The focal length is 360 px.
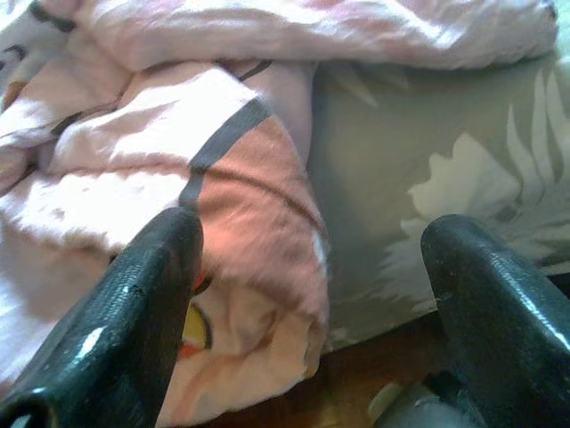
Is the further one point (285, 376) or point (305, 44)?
point (285, 376)

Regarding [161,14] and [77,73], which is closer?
[161,14]

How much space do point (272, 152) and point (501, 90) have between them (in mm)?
128

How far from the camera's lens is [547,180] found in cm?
19.2

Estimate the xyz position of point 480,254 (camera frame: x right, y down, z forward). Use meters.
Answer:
(0.040, 0.008, 0.074)

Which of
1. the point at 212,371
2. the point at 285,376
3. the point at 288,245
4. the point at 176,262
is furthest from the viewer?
the point at 212,371

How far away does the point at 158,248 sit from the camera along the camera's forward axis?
7.5 cm

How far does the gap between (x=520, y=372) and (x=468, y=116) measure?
0.522ft

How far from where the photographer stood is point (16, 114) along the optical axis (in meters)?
0.210

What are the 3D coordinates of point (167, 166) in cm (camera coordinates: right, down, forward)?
(-5.3, -2.1, 15.8)

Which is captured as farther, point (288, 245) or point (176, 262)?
point (288, 245)

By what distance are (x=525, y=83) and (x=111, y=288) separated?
211 mm

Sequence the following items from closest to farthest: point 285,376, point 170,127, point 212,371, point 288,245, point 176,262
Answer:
point 176,262, point 288,245, point 170,127, point 285,376, point 212,371

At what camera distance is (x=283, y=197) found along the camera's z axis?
0.482 ft

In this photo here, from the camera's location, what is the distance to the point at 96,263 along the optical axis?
0.191 metres

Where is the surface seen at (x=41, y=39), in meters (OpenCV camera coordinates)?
(-0.143, -0.102, 0.206)

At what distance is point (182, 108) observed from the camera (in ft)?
0.540

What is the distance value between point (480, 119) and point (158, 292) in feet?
0.610

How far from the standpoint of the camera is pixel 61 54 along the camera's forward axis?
0.214 meters

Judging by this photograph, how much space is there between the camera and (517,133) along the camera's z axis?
0.612 feet

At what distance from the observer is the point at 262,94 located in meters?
0.167

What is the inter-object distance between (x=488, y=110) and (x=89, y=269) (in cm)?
23.1
